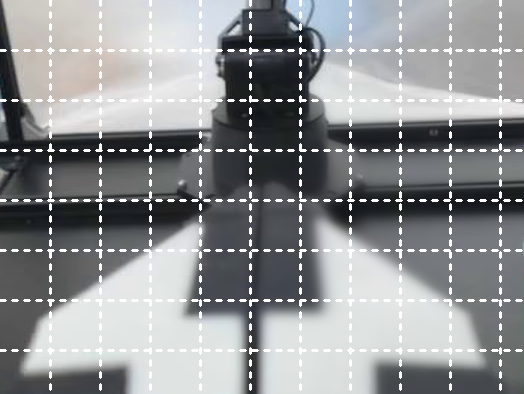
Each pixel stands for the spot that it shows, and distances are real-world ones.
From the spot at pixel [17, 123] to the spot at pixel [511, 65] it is 0.654 meters.
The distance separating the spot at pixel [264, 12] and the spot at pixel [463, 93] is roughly 0.432 meters.
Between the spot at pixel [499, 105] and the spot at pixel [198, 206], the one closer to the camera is the spot at pixel [198, 206].
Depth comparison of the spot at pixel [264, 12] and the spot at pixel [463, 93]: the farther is the spot at pixel [463, 93].
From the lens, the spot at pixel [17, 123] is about 0.960 meters away.
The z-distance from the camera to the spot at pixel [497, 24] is 1.007 meters.
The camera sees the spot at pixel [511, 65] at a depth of 1.033 meters.
